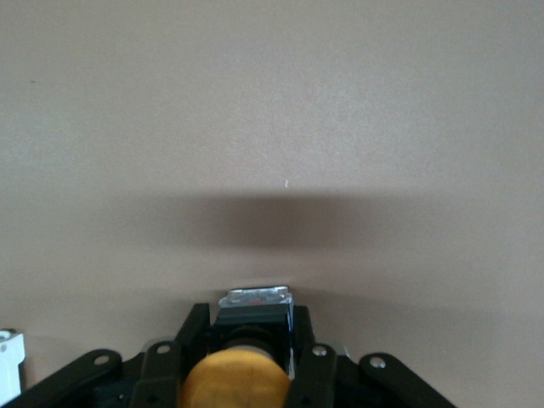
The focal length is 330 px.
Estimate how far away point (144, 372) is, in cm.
10.4
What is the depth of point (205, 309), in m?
0.152
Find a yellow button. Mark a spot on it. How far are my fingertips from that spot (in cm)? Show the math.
Where the fingertips would meet: at (252, 325), depth: about 16.4 cm
Yellow button: at (242, 357), depth: about 10.6 cm
Forward = object depth - fingertip depth = 10.6 - 16.4 = -5.8 cm
Right of the fingertips: about 0.1 cm
Down from the fingertips: about -1.1 cm
Straight-line distance = sqrt(forward^2 + right^2 + down^2) = sqrt((-5.8)^2 + 0.1^2 + (-1.1)^2) = 5.9 cm
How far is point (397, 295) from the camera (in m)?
0.177
